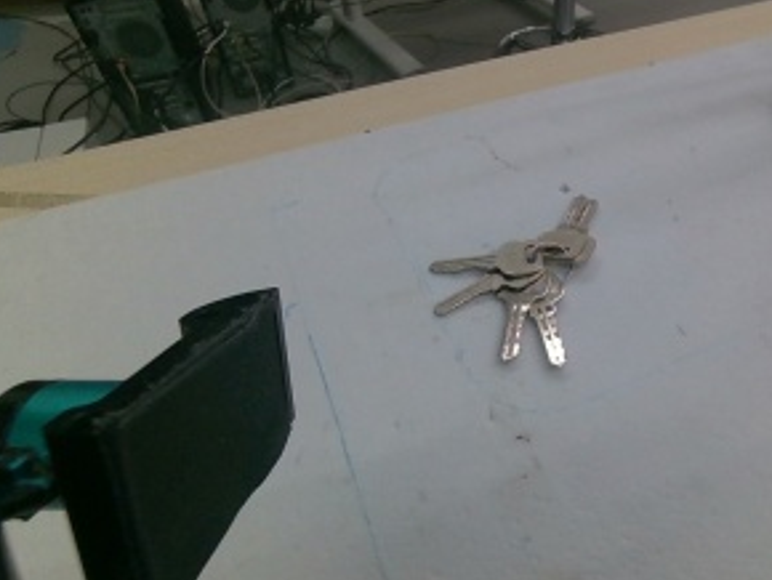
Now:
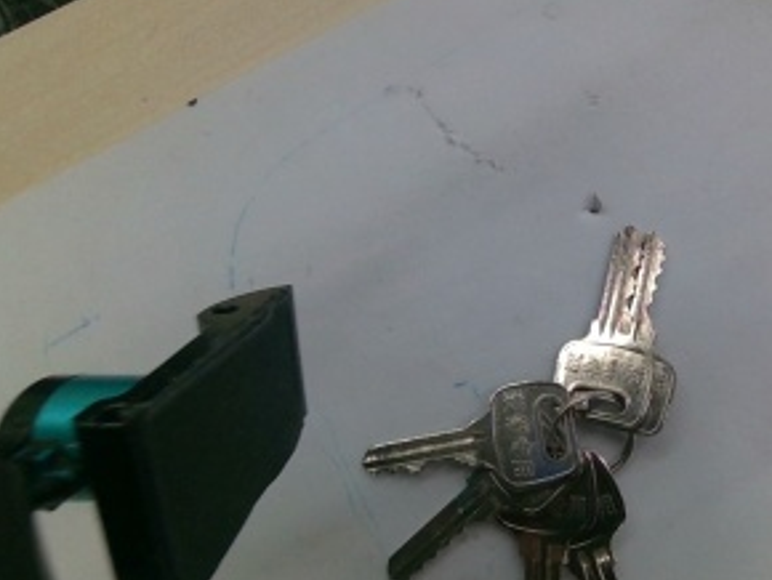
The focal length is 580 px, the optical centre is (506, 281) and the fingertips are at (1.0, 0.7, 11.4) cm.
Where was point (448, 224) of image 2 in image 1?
[489, 186]
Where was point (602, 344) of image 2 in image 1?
[560, 232]
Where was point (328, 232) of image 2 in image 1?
[427, 183]
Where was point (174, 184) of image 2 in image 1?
[351, 158]
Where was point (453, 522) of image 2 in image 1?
[473, 291]
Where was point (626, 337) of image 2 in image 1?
[572, 229]
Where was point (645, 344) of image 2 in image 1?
[582, 234]
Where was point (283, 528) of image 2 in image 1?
[380, 288]
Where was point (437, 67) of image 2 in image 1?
[493, 131]
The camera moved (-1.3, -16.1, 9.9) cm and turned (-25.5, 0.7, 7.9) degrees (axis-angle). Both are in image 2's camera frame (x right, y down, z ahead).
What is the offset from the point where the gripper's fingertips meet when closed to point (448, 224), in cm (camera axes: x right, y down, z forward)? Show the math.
Match in image 1: (489, 186)
Lens distortion: small
Corrected for the turn = (489, 186) rotated by (25.5, -0.7, -7.9) degrees = (442, -116)
Disparity in y = -116 - 224 = -340 px
Pixels from centre = -116 - 281 = -397 px
Depth = (focal length · move down - pixels from centre · move ahead) / disparity = (580 · (-16.1) - (-397) · 9.9) / (-340) = (-9338 - (-3930.3)) / (-340) = -5407.7 / (-340) = 15.9 cm
Right of the camera = (x - centre x) · depth / focal length = (448 - 506) · 15.9 / 580 = -1.6 cm
Down from the camera = (y - centre y) · depth / focal length = (224 - 281) · 15.9 / 580 = -1.6 cm
From the fingertips = (right, down, depth) - fingertips = (-1.6, -1.6, 15.9) - (1.0, 0.7, 11.4) = (-2.6, -2.3, 4.5) cm
Would the fingertips close on that exact spot? no
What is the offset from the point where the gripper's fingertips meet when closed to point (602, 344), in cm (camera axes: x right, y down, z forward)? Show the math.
Match in image 1: (560, 232)
Lens distortion: small
Corrected for the turn = (560, 232) rotated by (25.5, -0.7, -7.9) degrees = (532, -65)
Disparity in y = -65 - 344 = -409 px
Pixels from centre = -65 - 281 = -346 px
Depth = (focal length · move down - pixels from centre · move ahead) / disparity = (580 · (-16.1) - (-346) · 9.9) / (-409) = (-9338 - (-3425.4)) / (-409) = -5912.6 / (-409) = 14.5 cm
Right of the camera = (x - centre x) · depth / focal length = (602 - 506) · 14.5 / 580 = 2.4 cm
Down from the camera = (y - centre y) · depth / focal length = (344 - 281) · 14.5 / 580 = 1.6 cm
From the fingertips = (right, down, depth) - fingertips = (2.4, 1.6, 14.5) - (1.0, 0.7, 11.4) = (1.4, 0.9, 3.1) cm
Would the fingertips close on that exact spot? no
